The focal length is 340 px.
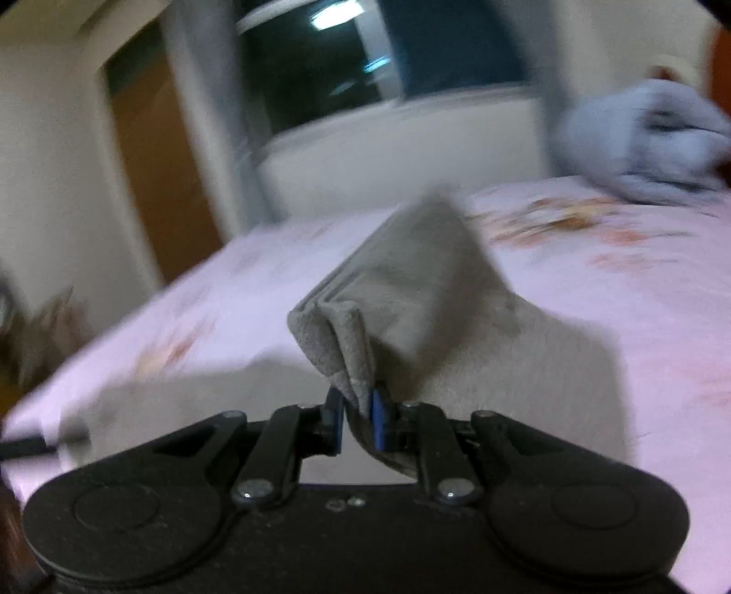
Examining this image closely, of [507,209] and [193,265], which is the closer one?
[507,209]

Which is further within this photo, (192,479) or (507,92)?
(507,92)

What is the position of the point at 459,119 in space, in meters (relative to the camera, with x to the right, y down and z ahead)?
(0.526, -1.015, 1.511)

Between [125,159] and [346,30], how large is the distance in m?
1.849

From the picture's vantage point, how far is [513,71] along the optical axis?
1342 mm

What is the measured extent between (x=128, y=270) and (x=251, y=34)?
195.1 centimetres

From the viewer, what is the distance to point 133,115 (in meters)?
1.784

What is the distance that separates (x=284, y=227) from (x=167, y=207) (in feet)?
4.095

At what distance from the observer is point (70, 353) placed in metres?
1.578

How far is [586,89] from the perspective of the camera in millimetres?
1200

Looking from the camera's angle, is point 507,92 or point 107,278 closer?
point 507,92

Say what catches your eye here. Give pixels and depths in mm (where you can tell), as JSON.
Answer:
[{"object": "folded light-blue blanket", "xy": [648, 141]}, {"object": "pants", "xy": [402, 292]}, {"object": "sheet", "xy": [640, 283], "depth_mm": 361}]

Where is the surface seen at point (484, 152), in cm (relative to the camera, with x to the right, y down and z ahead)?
(65.5, -83.8, 154.7)

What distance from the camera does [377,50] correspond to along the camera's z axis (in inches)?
57.68

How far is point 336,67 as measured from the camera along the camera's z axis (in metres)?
1.558

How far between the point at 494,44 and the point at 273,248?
160.2 centimetres

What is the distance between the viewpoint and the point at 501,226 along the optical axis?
715 mm

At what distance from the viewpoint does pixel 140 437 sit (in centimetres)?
34.3
